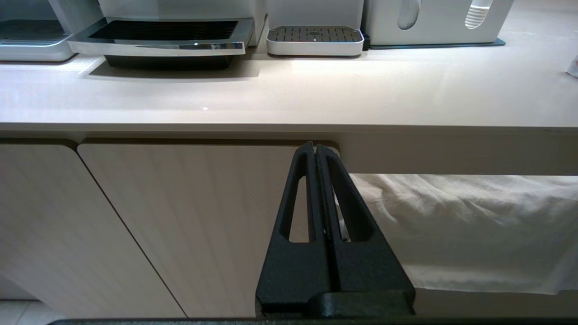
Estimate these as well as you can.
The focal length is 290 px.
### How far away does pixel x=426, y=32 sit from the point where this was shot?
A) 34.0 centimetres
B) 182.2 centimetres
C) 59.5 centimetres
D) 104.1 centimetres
C)

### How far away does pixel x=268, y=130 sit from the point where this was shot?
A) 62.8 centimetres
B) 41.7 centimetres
B)

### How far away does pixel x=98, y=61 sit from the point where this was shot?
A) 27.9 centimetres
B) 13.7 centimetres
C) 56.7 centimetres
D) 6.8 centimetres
C)

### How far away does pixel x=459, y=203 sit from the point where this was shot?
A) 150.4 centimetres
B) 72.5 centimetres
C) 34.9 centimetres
B)

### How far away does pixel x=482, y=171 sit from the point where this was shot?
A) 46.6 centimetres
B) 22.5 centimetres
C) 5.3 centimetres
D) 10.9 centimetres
A)

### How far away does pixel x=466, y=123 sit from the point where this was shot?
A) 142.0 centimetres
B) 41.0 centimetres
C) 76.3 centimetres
B)

